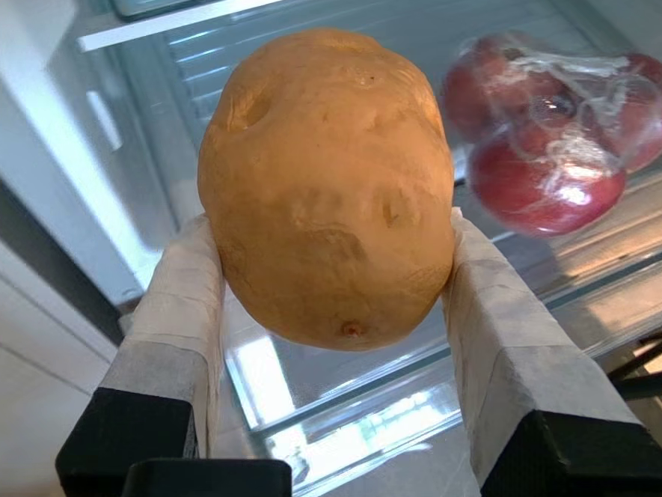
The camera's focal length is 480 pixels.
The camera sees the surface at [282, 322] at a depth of 108 mm.
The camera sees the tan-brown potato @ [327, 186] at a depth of 93 mm.
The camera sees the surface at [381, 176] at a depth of 95 mm.
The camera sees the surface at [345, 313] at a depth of 101 mm.
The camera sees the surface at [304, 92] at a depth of 98 mm.
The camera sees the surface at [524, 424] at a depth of 74 mm.
